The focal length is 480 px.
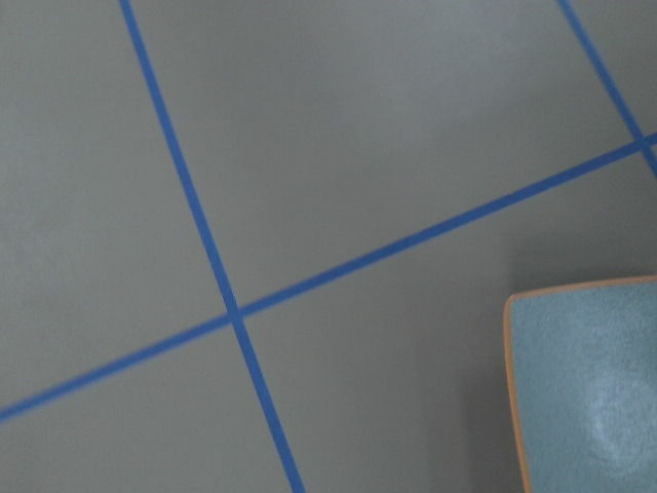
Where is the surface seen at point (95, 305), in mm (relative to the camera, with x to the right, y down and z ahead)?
(-207, 51, 424)

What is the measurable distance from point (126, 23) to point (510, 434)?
0.526 meters

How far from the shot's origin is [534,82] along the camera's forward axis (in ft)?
1.488

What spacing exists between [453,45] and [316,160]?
6.94 inches

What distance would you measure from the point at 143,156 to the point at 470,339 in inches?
13.49

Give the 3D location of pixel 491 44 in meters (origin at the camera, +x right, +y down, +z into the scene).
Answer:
(0.158, -0.198, 0.462)

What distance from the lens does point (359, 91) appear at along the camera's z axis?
45.7 centimetres

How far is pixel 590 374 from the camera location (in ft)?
1.189

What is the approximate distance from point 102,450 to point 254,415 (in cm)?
13.1

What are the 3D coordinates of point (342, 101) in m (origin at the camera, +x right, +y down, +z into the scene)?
(0.013, -0.141, 0.455)

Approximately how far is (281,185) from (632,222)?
0.318m

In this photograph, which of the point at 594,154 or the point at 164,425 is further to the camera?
the point at 594,154

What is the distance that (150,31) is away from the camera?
474 mm

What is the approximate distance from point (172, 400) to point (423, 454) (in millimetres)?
216

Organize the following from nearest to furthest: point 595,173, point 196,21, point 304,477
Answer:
point 304,477 → point 595,173 → point 196,21

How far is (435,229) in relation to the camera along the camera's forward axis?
16.93 inches

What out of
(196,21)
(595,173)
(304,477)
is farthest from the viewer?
(196,21)

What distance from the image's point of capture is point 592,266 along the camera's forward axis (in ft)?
1.375

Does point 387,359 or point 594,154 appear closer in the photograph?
point 387,359

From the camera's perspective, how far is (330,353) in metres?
0.411

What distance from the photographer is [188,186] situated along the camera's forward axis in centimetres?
44.3

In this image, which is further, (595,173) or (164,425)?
(595,173)

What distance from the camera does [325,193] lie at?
0.439 m
